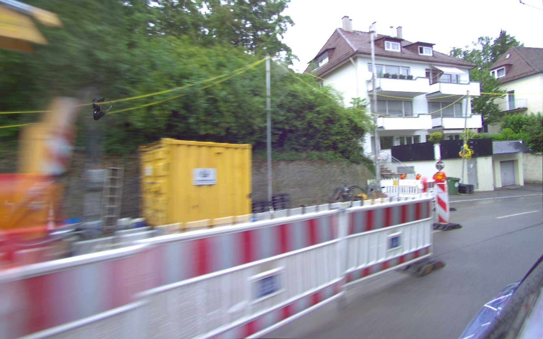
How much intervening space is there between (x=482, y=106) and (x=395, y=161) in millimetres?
17898

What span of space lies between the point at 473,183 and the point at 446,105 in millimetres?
9315

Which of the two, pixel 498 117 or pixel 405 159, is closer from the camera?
pixel 405 159

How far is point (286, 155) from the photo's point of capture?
1235 cm

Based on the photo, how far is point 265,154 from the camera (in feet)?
38.9

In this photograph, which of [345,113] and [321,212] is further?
[345,113]

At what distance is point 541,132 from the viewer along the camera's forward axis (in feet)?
78.4

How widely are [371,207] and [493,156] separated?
52.8 ft

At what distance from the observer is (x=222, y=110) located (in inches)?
395

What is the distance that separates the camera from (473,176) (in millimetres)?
18329

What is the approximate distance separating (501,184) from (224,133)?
72.2ft

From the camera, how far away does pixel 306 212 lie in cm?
1001

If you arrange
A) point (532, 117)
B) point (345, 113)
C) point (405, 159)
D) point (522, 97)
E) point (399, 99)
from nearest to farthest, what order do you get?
point (345, 113), point (405, 159), point (399, 99), point (532, 117), point (522, 97)

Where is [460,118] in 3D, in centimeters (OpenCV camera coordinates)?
(1595, -382, 2325)

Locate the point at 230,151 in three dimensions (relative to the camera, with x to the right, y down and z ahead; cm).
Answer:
(-103, -39, 770)

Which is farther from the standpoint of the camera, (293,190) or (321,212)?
(293,190)

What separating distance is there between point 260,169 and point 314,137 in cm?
370

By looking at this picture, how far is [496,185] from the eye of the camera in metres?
21.5

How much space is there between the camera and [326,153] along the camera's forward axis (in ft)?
44.6

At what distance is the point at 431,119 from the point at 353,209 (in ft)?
50.5

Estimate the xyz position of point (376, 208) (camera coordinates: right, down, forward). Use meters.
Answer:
(4.74, 1.76, 12.29)

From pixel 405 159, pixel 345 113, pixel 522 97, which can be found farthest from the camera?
pixel 522 97

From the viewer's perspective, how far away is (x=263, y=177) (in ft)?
37.7
